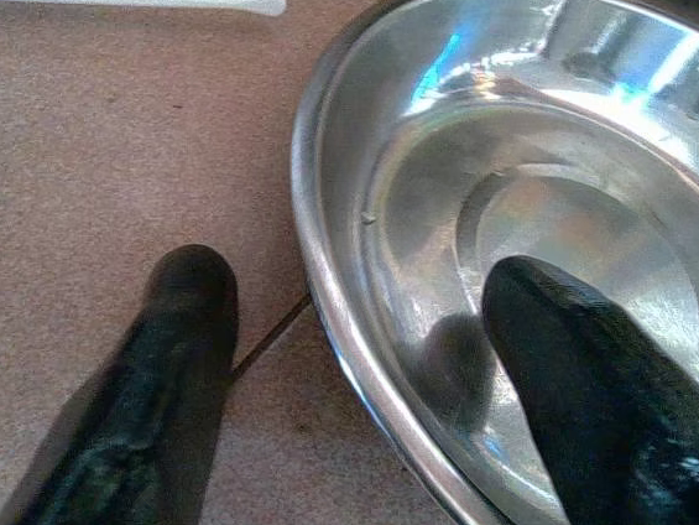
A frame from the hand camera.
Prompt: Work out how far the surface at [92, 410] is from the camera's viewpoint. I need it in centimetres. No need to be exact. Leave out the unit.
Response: 6

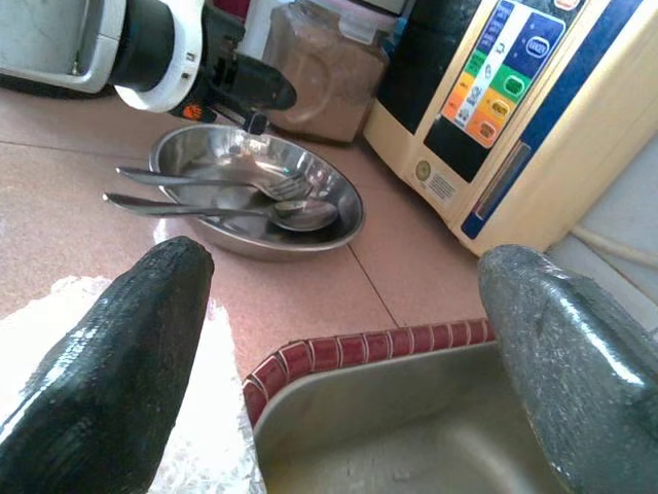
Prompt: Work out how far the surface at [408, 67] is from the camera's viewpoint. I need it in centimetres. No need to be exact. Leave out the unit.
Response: 44

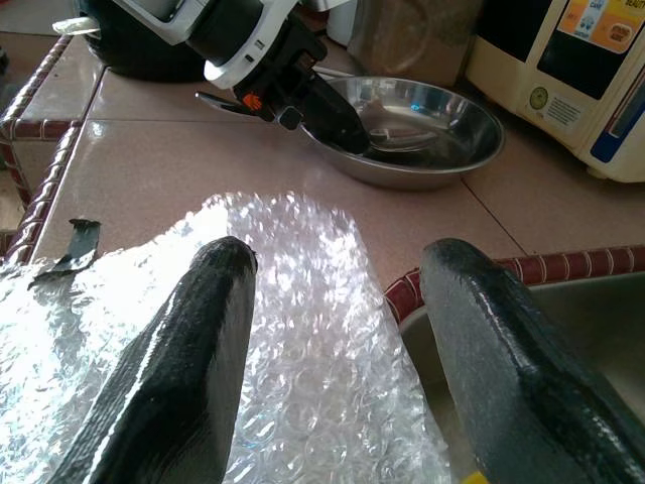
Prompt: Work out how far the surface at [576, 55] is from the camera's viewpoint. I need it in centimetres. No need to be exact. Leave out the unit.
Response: 33

